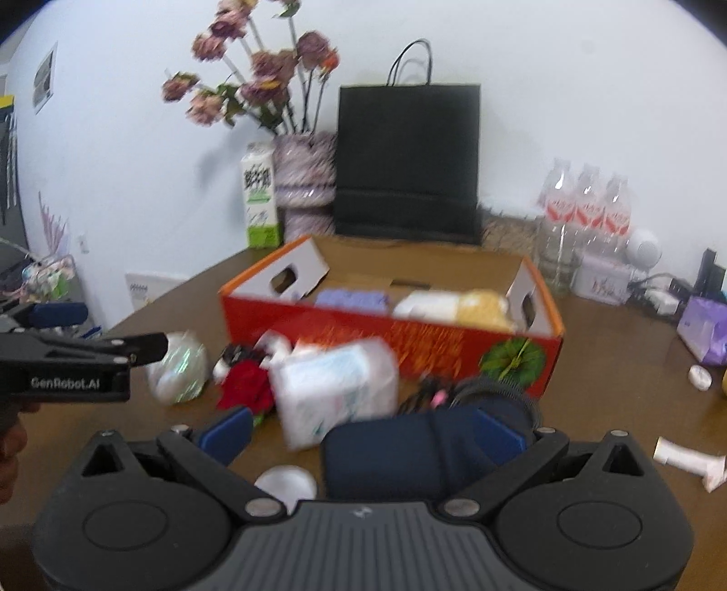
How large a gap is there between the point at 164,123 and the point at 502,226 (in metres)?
0.976

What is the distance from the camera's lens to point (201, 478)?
0.062 metres

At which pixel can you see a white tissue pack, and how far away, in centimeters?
(336, 391), 22.2 centimeters

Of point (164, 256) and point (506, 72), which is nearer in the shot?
point (506, 72)

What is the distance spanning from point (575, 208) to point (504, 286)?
245 millimetres

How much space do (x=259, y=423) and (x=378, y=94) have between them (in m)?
0.543

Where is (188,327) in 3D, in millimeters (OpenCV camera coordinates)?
(-238, -1, 412)

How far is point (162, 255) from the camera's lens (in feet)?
3.241

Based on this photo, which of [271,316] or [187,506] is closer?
[187,506]

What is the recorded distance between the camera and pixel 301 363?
0.232m

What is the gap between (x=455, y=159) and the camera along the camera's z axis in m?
0.489

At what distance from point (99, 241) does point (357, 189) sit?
49.78 inches

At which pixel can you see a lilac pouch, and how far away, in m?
(351, 298), 0.450 m

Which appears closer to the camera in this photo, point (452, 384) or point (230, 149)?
point (452, 384)

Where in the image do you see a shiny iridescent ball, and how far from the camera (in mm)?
(180, 373), 271 mm

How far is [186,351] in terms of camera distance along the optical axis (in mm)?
280

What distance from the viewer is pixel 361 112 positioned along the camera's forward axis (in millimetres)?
506

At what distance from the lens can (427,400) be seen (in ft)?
0.870

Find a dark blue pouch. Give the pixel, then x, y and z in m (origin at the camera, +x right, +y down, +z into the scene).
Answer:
(409,450), at (0.028, 0.076, 0.200)

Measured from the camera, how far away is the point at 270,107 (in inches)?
21.75

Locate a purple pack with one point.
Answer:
[707,329]

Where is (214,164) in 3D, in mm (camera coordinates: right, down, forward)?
(-404, -438, 767)
